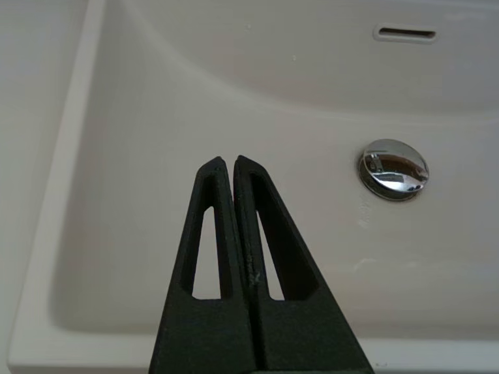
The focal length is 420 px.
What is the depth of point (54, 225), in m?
0.230
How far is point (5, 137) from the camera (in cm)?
34.7
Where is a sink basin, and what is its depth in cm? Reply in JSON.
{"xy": [259, 62], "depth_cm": 45.1}
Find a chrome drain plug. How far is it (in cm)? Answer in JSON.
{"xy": [393, 170], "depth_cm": 43.0}
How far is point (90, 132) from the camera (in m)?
0.281
